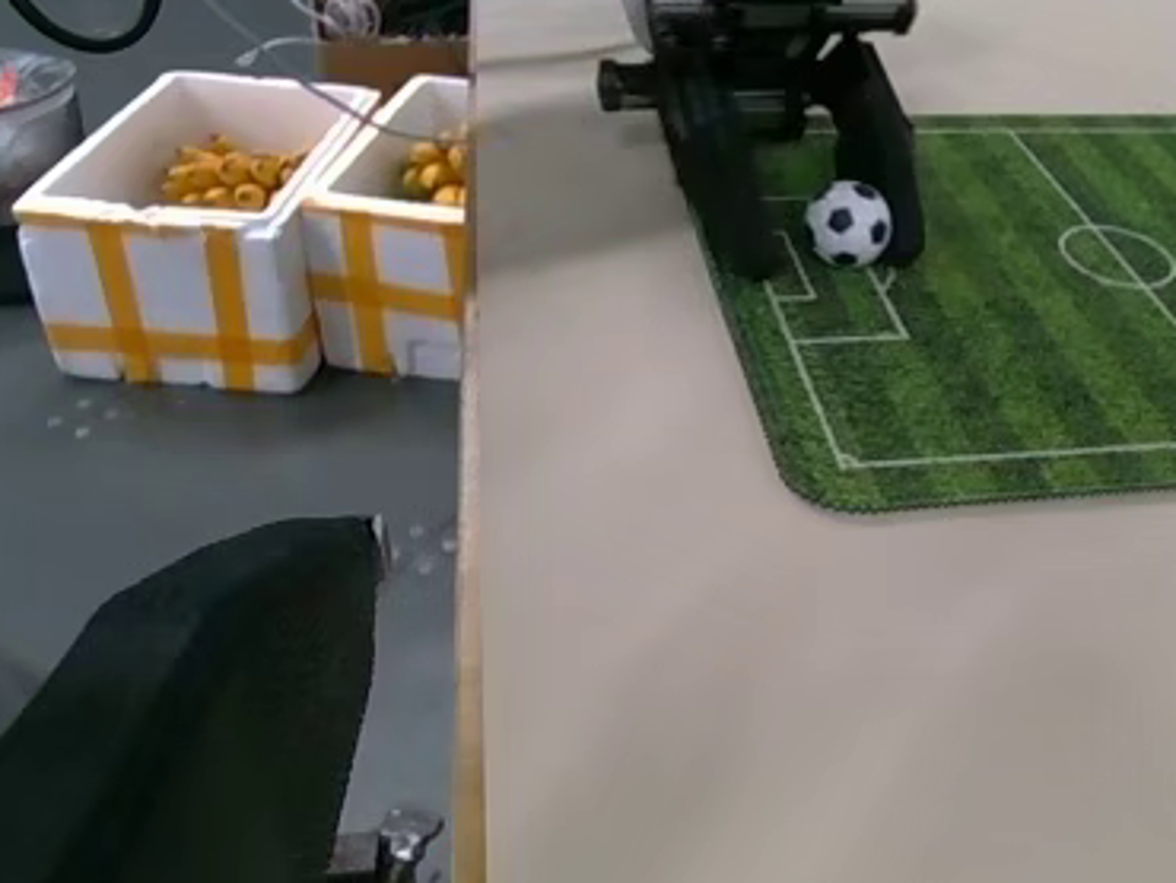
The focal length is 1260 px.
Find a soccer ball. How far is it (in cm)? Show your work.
Pixel: (843, 217)
Edges: (805, 223), (891, 223)
Apparent size = 891 - 805 = 86 px
Real size: about 2.3 cm
Depth = focal length * real size / apparent size = 1260 * 2.3 / 86 = 33.7 cm
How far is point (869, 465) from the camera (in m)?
0.266
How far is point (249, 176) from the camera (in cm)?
162.5
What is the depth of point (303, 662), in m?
0.084
